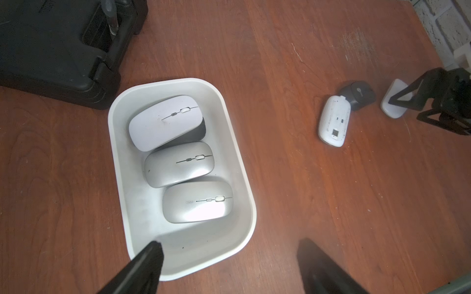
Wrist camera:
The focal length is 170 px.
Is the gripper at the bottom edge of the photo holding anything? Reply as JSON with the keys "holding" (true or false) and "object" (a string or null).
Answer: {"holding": false, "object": null}
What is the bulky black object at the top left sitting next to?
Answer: It is next to the white tray, just beyond the tray's upper left corner.
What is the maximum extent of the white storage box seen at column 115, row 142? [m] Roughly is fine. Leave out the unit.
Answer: 0.25
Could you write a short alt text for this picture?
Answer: A wooden surface seen from above, with computer mice in a white tray and a few small items off to the right.
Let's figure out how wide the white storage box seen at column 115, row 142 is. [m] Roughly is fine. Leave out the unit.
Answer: 0.16
